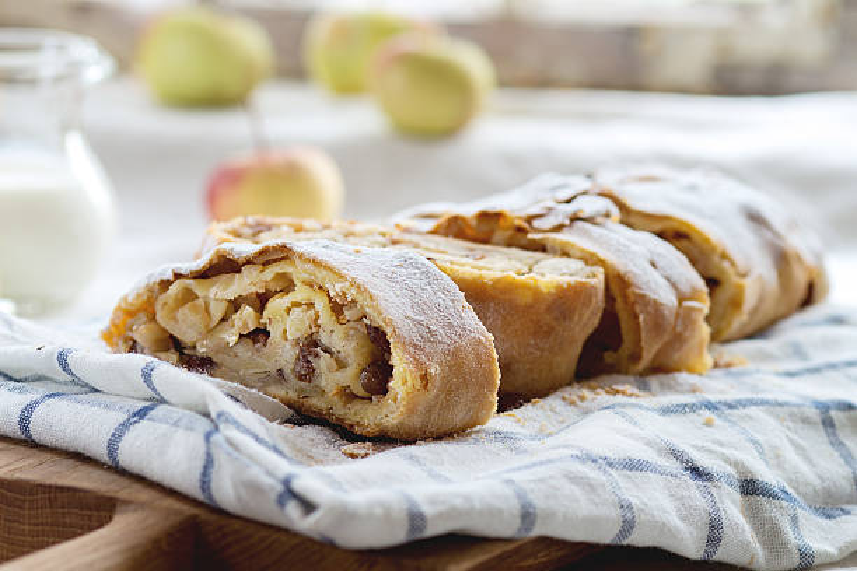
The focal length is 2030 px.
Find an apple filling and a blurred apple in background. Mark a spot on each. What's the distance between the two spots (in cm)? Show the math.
Apple filling: at (272, 333), depth ≈ 54.0 cm
Blurred apple in background: at (277, 185), depth ≈ 90.8 cm
Gap in the image plane ≈ 6.3 cm
Depth gap = 90.8 - 54.0 = 36.8 cm
Distance = √(gap in the image plane² + depth gap²) = √(6.3² + 36.8²) = 37.3 cm
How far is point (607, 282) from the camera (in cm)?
59.5
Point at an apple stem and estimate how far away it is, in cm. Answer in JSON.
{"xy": [256, 128], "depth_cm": 102.9}
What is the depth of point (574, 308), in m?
0.572
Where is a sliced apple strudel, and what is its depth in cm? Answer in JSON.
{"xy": [322, 333], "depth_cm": 53.0}
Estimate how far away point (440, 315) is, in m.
0.521
